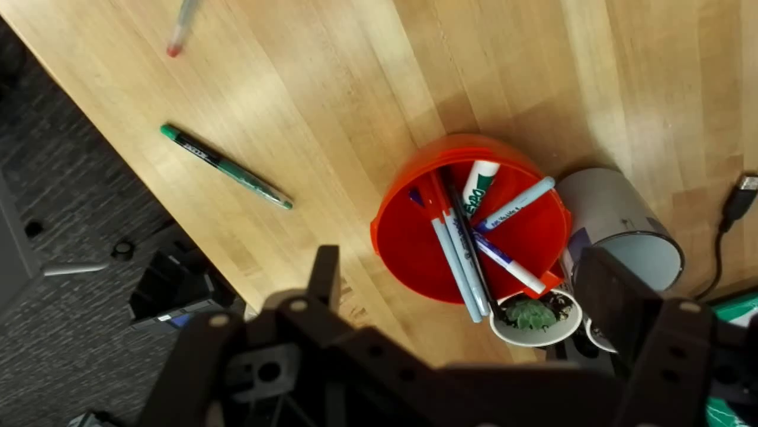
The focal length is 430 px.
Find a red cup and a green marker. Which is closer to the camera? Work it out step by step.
Red cup: at (530, 236), depth ≈ 35.5 cm
Green marker: at (222, 163), depth ≈ 40.3 cm
Depths: 35.5 < 40.3
Closer to the camera: red cup
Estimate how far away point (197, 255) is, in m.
1.902
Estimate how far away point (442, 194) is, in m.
0.355
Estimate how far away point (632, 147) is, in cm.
35.5
